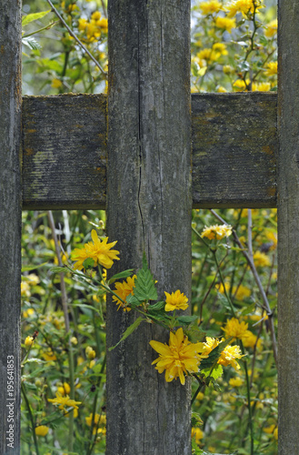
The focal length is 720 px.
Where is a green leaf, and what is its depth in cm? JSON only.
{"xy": [144, 284], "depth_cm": 57.4}
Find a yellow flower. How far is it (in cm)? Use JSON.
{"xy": [177, 356], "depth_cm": 58.0}
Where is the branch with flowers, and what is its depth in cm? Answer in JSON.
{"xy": [155, 311], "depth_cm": 58.2}
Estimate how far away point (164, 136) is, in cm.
61.7
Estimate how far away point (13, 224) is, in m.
0.624
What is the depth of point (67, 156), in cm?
62.5
